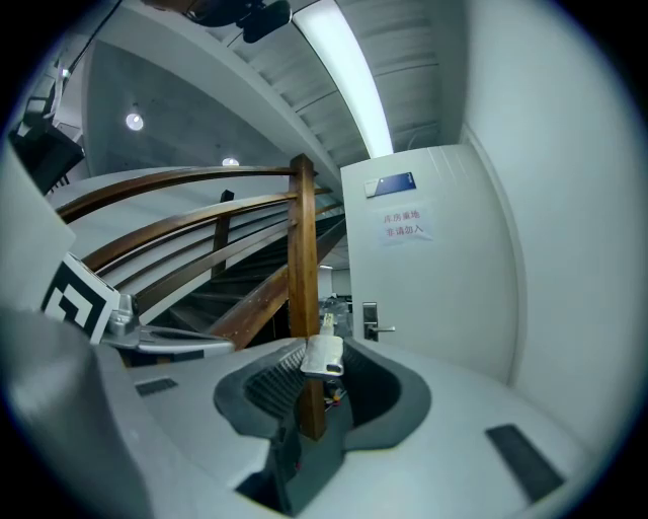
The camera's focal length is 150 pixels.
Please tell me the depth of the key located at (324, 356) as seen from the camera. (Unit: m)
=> 0.095 m.
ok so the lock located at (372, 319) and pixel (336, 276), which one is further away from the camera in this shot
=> Pixel (336, 276).
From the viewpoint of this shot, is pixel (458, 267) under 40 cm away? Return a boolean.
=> False
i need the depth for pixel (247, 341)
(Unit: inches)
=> 26.7 in.
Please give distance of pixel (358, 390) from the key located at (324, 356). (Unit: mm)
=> 32 mm.
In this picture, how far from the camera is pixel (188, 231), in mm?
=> 1463 mm.
